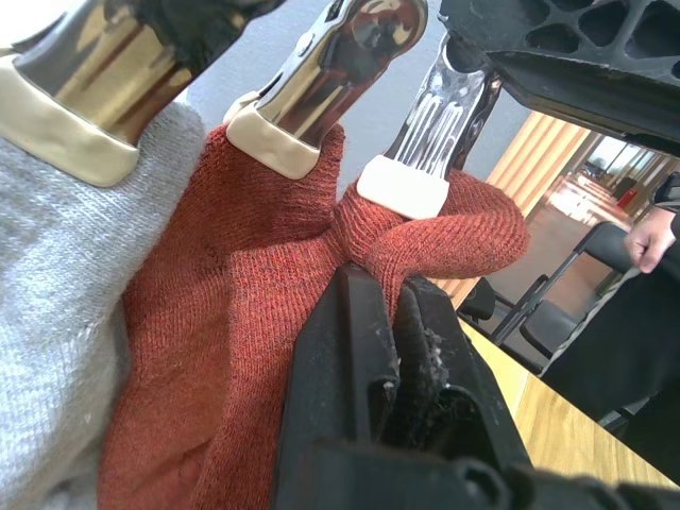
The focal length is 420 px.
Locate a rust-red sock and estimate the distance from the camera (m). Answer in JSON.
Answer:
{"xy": [213, 319], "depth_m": 0.116}

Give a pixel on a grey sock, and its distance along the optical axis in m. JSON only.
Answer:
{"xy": [63, 276], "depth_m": 0.074}

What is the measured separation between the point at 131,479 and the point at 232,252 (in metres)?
0.07

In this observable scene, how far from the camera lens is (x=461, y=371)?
0.07m

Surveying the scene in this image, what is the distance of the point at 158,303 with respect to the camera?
0.12 m

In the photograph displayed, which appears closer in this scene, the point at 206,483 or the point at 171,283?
the point at 206,483

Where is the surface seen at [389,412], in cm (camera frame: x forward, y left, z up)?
(6.3, -0.8, -2.4)

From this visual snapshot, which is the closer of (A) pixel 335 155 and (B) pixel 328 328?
(B) pixel 328 328

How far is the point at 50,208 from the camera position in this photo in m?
0.07

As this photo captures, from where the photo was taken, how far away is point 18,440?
0.08 metres

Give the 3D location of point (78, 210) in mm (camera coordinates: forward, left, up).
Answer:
(71, 44, 7)

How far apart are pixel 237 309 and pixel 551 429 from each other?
0.41 m

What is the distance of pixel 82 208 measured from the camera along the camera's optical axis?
0.07 metres

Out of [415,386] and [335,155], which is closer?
[415,386]

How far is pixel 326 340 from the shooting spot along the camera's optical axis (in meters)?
0.07

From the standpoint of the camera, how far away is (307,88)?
8.9 cm

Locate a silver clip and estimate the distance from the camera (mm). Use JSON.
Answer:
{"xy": [409, 170], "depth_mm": 102}

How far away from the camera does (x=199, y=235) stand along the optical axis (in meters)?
0.11

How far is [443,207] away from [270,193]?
42mm
